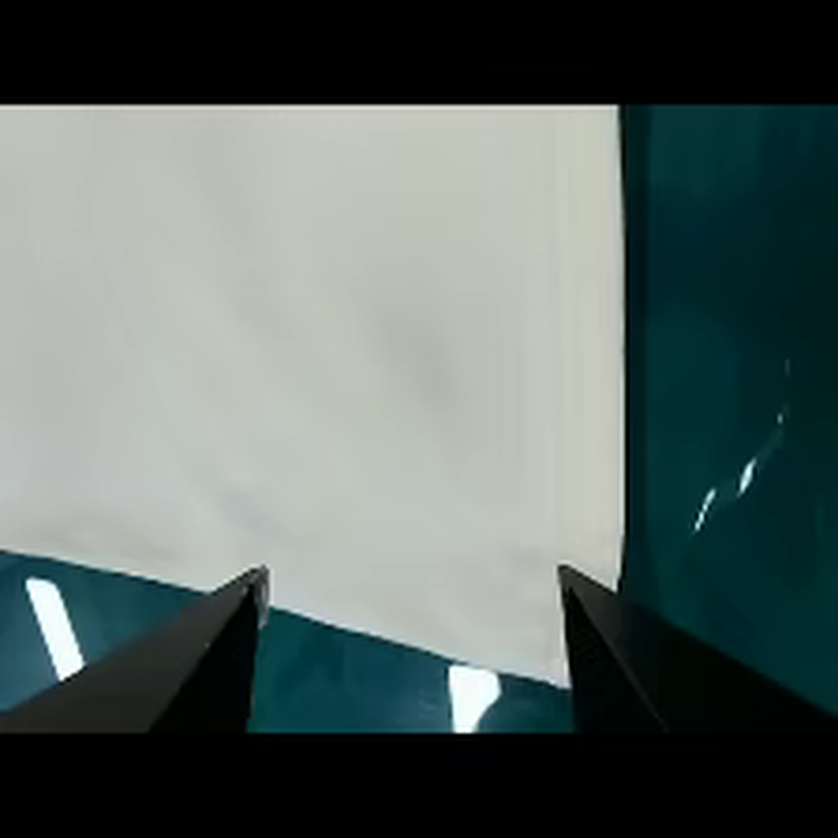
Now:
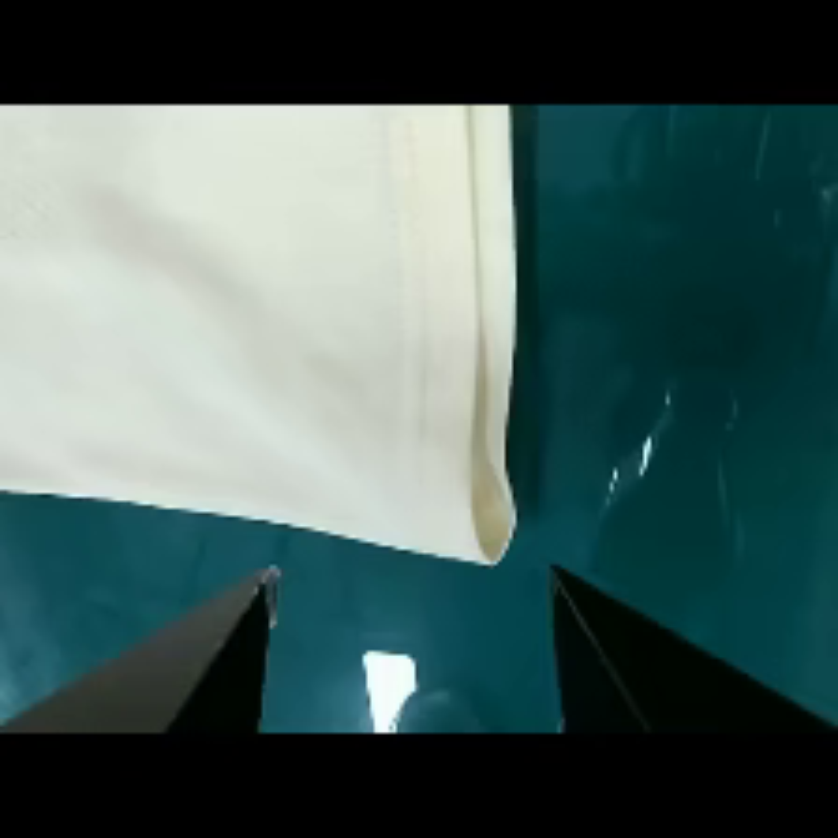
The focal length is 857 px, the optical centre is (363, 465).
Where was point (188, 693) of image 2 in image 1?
on the gripper
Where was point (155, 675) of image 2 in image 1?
on the gripper
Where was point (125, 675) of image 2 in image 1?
on the gripper
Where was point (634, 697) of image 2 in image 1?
on the gripper
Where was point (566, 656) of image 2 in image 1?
on the gripper
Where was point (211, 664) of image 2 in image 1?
on the gripper
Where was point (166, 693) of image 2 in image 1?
on the gripper
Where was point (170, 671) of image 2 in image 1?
on the gripper
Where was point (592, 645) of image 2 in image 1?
on the gripper
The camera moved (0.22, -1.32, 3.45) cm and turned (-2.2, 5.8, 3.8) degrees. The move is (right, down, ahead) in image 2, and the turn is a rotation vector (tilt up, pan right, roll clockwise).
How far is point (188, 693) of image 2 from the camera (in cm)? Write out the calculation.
Same point in image 1: it moves with the camera, so can't triangulate
Depth by eye: about 12.0 cm
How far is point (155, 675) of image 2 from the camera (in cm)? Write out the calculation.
Same point in image 1: it moves with the camera, so can't triangulate
Depth by eye: about 12.0 cm
